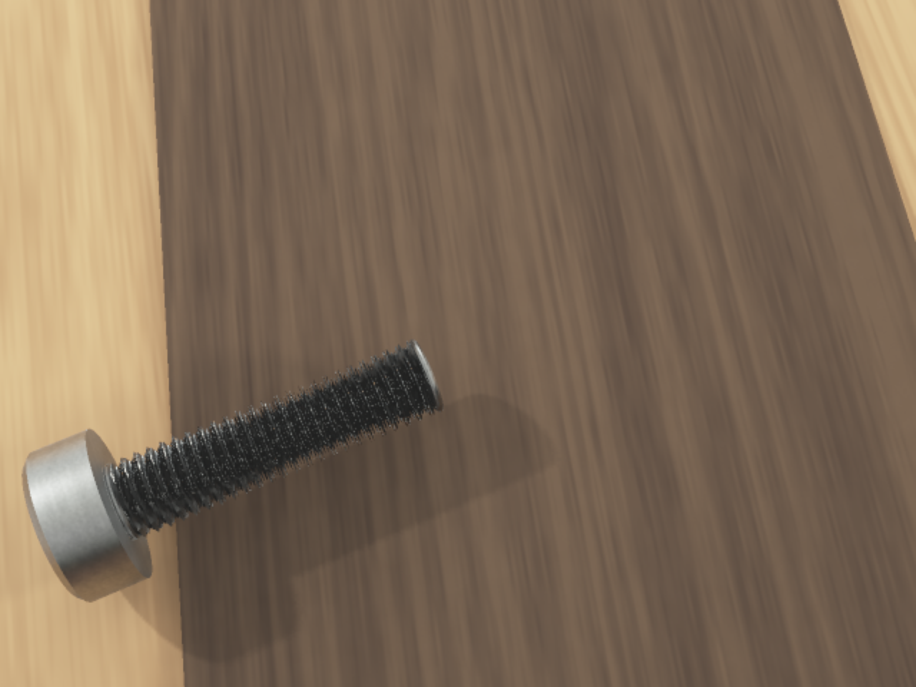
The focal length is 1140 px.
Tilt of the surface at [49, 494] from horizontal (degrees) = 5
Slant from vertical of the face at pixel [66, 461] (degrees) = 64
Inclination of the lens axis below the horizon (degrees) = 69
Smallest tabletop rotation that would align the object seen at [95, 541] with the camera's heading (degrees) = 67
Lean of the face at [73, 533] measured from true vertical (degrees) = 64
